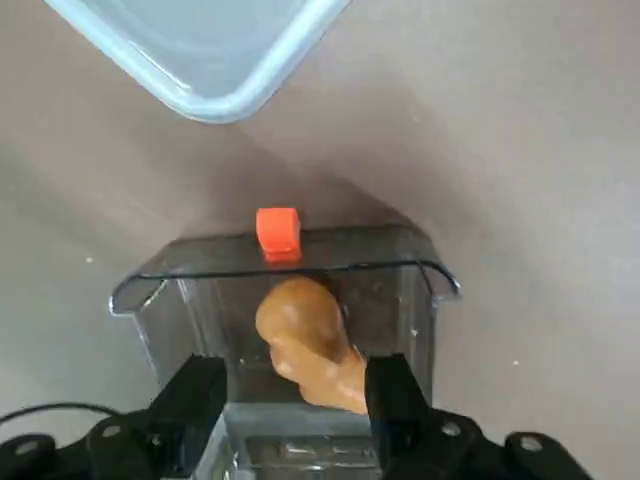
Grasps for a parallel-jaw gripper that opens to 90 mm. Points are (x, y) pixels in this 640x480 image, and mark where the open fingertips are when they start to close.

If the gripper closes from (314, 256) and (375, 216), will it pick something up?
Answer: No

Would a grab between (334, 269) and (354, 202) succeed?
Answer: Yes

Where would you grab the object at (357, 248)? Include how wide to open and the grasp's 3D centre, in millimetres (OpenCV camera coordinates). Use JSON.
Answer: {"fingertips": [[301, 279], [353, 189]], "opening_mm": 49, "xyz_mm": [1, -3, 169]}

